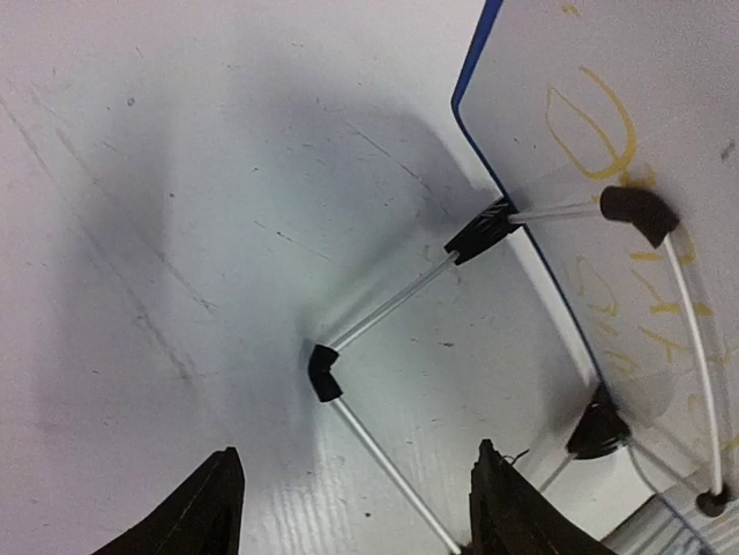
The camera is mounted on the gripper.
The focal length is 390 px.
<question>Fingertips to the whiteboard at <581, 97>: how far? No need to be exact.</question>
<answer>Approximately 13cm</answer>
